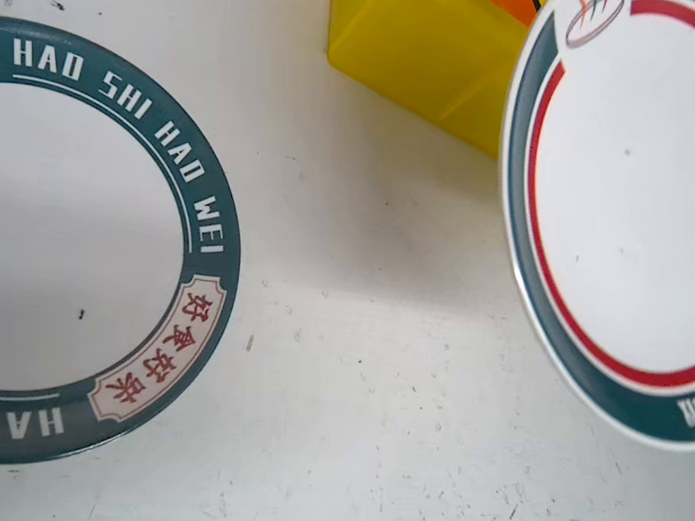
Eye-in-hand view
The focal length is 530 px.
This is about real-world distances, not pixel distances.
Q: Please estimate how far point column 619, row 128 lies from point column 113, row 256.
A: 21.5cm
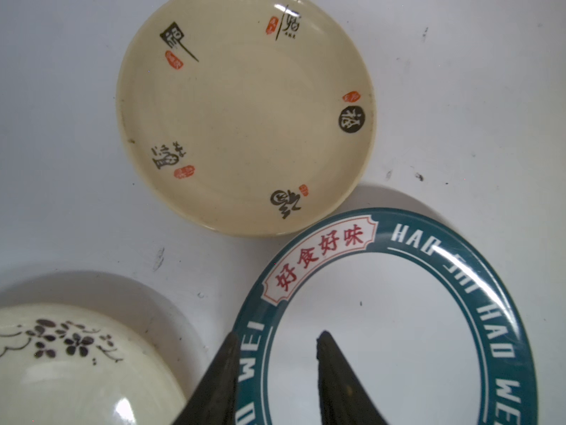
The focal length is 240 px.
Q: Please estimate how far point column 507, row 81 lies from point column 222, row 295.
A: 26.9cm
